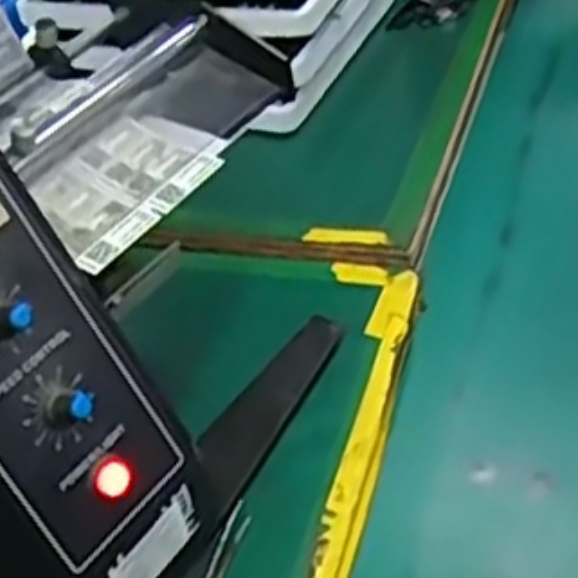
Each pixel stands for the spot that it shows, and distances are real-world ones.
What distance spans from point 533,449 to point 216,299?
18.5cm

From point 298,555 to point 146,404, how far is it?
9.7 cm

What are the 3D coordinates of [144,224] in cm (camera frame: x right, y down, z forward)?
(-5.6, -2.5, 41.1)

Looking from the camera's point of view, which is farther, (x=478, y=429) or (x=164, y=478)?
(x=478, y=429)

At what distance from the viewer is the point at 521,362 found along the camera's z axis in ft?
1.821

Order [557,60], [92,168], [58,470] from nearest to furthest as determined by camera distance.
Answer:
1. [58,470]
2. [92,168]
3. [557,60]

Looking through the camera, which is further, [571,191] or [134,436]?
[571,191]

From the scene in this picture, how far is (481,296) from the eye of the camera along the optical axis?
58.6cm

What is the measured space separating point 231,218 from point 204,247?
0.033 meters

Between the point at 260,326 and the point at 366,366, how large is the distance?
68 millimetres

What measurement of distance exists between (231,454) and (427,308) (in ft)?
0.523

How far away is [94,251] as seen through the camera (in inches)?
15.80

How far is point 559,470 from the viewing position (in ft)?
1.611

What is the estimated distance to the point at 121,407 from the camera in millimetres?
408

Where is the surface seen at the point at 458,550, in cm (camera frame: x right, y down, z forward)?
(7.2, 11.1, 46.5)

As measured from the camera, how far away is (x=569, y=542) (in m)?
0.460

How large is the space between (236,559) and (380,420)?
0.306 feet

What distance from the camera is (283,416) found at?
489 millimetres

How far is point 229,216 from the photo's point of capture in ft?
2.067

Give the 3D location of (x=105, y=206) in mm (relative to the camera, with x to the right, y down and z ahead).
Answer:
(-73, -33, 418)

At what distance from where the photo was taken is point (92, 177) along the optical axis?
0.428 meters

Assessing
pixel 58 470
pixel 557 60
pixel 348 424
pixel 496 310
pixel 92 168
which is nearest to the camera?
pixel 58 470

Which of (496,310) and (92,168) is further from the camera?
(496,310)
